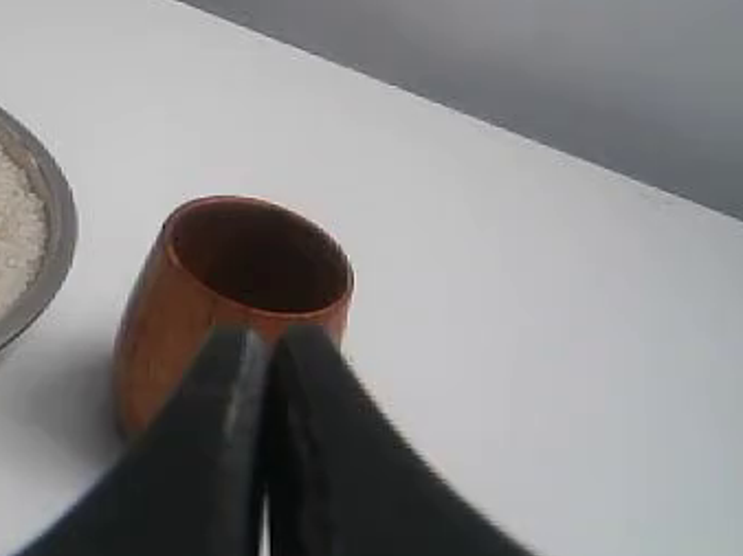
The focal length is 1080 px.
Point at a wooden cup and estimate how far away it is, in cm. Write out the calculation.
Location: (236, 262)
Edge pixels: (116, 338), (333, 240)
Size in pixels = √((333 − 116)² + (338 − 240)²) = 238 px
Real size ≈ 8.1 cm
Depth = focal length × real size / size in pixels = 1080 × 8.1 / 238 = 36.8 cm
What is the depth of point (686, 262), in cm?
62.9
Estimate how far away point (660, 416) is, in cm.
49.0
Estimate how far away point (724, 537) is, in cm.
43.2
